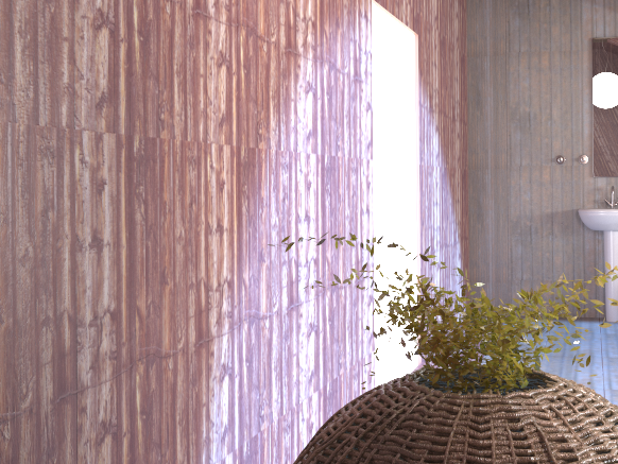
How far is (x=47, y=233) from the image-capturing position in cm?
212

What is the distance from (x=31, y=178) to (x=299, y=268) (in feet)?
6.04

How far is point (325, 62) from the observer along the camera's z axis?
411cm

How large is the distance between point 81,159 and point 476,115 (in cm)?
634

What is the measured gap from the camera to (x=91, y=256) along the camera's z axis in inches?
90.5

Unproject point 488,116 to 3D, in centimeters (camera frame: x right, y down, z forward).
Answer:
(159, -102, 817)

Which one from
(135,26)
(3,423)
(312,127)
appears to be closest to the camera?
(3,423)

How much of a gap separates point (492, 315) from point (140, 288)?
110cm

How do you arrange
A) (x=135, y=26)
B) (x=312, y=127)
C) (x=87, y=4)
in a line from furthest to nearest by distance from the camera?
(x=312, y=127) → (x=135, y=26) → (x=87, y=4)

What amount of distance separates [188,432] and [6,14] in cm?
137

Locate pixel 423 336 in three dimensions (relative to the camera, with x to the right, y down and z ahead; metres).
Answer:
(0.22, 0.20, 1.81)

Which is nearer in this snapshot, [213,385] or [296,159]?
[213,385]

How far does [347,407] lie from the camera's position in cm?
201

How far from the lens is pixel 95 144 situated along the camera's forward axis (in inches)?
90.7

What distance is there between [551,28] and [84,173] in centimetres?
649

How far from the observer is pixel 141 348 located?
8.36ft

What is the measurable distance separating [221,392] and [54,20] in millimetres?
1377

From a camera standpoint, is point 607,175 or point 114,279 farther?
point 607,175

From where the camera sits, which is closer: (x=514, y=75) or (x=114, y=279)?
(x=114, y=279)

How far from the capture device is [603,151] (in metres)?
7.86

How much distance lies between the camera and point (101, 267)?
2.34 metres

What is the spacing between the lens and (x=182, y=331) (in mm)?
2778

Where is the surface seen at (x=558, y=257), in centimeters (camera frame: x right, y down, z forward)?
(216, 22, 805)
